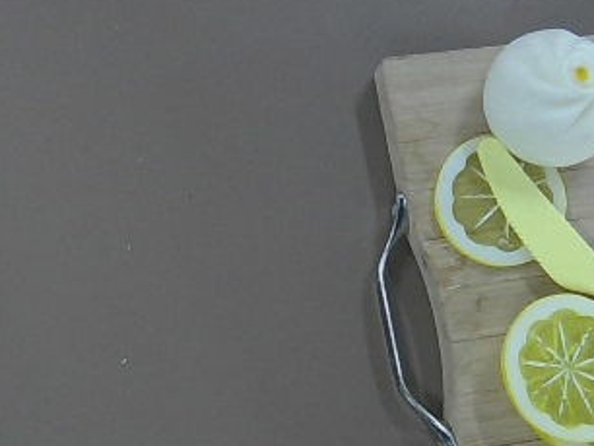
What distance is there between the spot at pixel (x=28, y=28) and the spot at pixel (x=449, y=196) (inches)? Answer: 7.7
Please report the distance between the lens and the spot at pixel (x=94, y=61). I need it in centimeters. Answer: 39.3
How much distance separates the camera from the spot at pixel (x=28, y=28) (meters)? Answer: 0.393
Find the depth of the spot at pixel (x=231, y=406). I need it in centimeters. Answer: 36.5
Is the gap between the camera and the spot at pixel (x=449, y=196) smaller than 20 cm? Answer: No.
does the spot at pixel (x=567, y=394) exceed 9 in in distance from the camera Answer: Yes.
